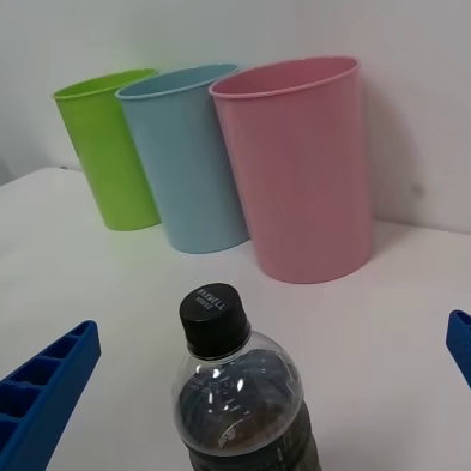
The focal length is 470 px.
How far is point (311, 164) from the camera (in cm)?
47.2
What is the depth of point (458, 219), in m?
0.567
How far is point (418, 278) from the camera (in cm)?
50.4
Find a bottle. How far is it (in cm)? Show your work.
Position in the image: (252, 444)
Endpoints: (187, 448), (309, 417)
Apparent size = √((309 - 187)² + (448 - 417)²) = 126 px
Actual size ≈ 6.5 cm
Distance = focal length · actual size / apparent size = 470 · 6.5 / 126 = 24.2 cm
